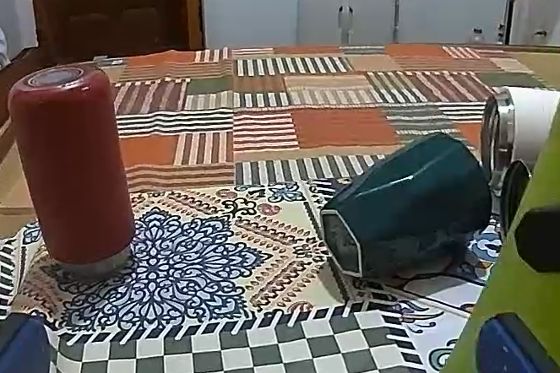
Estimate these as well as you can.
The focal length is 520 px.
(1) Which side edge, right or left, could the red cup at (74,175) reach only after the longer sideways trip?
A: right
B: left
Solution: A
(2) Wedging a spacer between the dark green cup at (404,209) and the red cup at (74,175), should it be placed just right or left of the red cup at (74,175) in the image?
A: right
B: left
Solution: A
